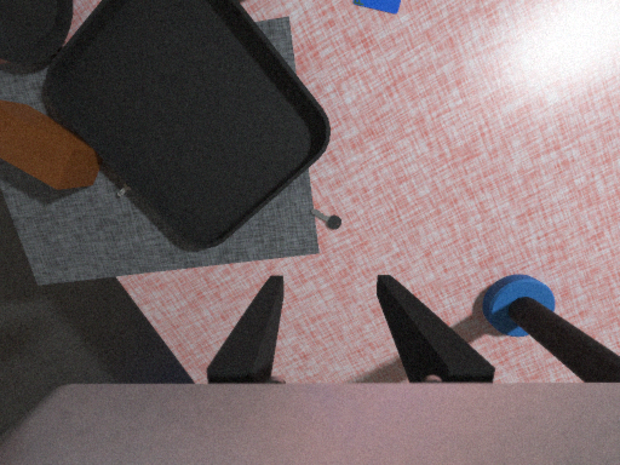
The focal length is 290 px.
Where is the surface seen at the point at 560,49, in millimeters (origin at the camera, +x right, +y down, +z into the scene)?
(296, -217, 348)

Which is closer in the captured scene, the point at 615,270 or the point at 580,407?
the point at 580,407

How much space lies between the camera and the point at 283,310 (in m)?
0.446

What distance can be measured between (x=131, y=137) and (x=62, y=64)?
106 millimetres

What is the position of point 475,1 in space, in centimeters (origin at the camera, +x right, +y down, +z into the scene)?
(19.1, -26.6, 33.9)

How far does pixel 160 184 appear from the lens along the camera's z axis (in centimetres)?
40.1

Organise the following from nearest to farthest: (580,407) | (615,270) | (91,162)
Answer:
(580,407), (91,162), (615,270)

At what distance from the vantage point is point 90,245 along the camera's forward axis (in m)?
0.429

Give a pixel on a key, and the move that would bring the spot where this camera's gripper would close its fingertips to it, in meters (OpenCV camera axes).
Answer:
(329, 219), offset (0.018, -0.043, 0.259)

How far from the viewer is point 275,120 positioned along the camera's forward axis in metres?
0.375

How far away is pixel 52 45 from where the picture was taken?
13.79 inches

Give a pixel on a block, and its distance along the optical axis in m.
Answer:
[46, 148], 0.340 m

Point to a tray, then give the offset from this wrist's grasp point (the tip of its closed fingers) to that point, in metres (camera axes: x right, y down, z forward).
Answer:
(189, 109), offset (-0.164, -0.183, 0.230)

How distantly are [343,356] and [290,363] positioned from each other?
0.086 m

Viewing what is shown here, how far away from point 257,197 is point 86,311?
121.8cm

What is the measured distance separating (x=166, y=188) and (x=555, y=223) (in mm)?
531

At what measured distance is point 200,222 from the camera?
16.21 inches

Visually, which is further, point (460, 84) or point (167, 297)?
point (167, 297)

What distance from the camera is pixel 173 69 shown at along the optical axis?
364mm

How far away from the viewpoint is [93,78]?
1.214ft
